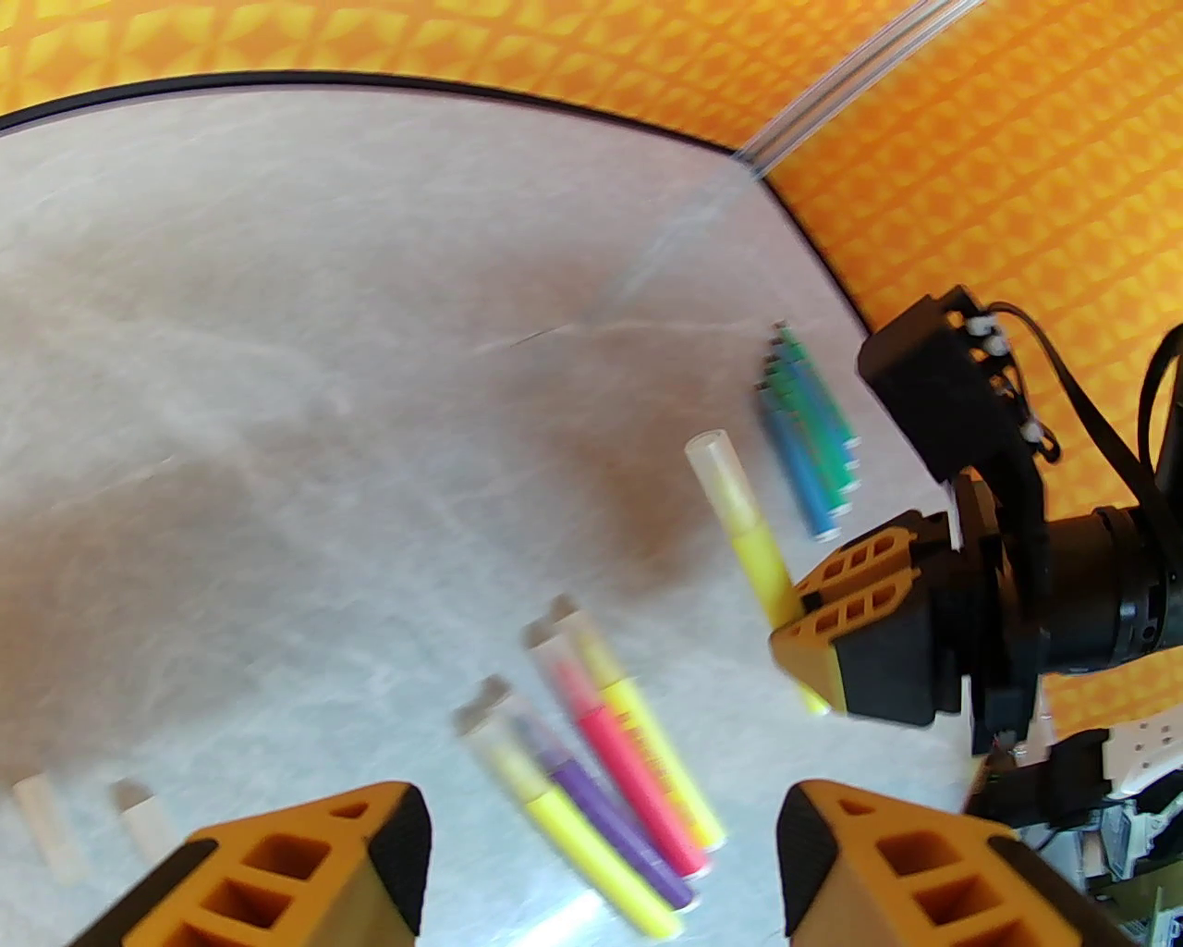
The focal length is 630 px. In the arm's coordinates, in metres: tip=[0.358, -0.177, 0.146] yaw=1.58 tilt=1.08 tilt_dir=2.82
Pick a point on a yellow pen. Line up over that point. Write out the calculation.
Yellow pen: pixel (617, 688)
Where the gripper would land: (354, 788)
Error right in the image ≈ 0.107 m
Error up in the image ≈ 0.050 m
Image right, in the arm's axes = (cos(yaw), sin(yaw)) = (cos(1.58), sin(1.58)) = (-0.009, 1.000)
Image up, in the arm's axes = (-sin(yaw), cos(yaw)) = (-1.000, -0.009)
Move = error right × image right + error up × image up = 0.107 × (-0.009, 1.000) + 0.050 × (-1.000, -0.009) = (-0.051, 0.107) m
Goal = tip + move = (0.358, -0.177) + (-0.051, 0.107) = (0.307, -0.070) m
Distance to move = √((-0.051)² + 0.107²) = 0.119 m
Lined up to begin with (within 0.02 m)? 0.119 ≥ 0.02, so no
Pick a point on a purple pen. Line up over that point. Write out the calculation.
Purple pen: pixel (548, 751)
Where the gripper would land: (354, 788)
Error right in the image ≈ 0.076 m
Error up in the image ≈ 0.021 m
Image right, in the arm's axes = (cos(yaw), sin(yaw)) = (cos(1.58), sin(1.58)) = (-0.009, 1.000)
Image up, in the arm's axes = (-sin(yaw), cos(yaw)) = (-1.000, -0.009)
Move = error right × image right + error up × image up = 0.076 × (-0.009, 1.000) + 0.021 × (-1.000, -0.009) = (-0.022, 0.076) m
Goal = tip + move = (0.358, -0.177) + (-0.022, 0.076) = (0.336, -0.101) m
Distance to move = √((-0.022)² + 0.076²) = 0.079 m
Lined up to begin with (within 0.02 m)? 0.079 ≥ 0.02, so no
